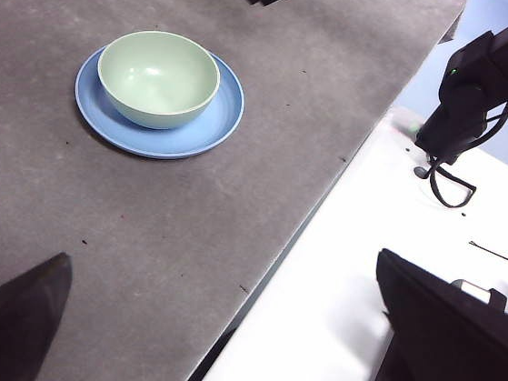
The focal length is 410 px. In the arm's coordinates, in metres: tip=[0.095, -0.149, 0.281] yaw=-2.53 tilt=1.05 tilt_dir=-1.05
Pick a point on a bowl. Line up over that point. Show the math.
Bowl: pixel (157, 76)
Spot straight below the gripper: below the image
Gap right in the image: about -0.053 m
Gap up in the image: about 0.363 m
Image right, in the arm's axes = (cos(yaw), sin(yaw)) = (cos(-2.53), sin(-2.53)) = (-0.819, -0.574)
Image up, in the arm's axes = (-sin(yaw), cos(yaw)) = (0.574, -0.819)
Move = gap right * image right + gap up * image up = -0.053 * (-0.819, -0.574) + 0.363 * (0.574, -0.819) = (0.252, -0.267) m
Goal = tip + move = (0.095, -0.149) + (0.252, -0.267) = (0.347, -0.416) m
Length of the move = sqrt(0.252^2 + (-0.267)^2) = 0.367 m
Lined up to begin with (within 0.02 m)? 0.367 >= 0.02, so no
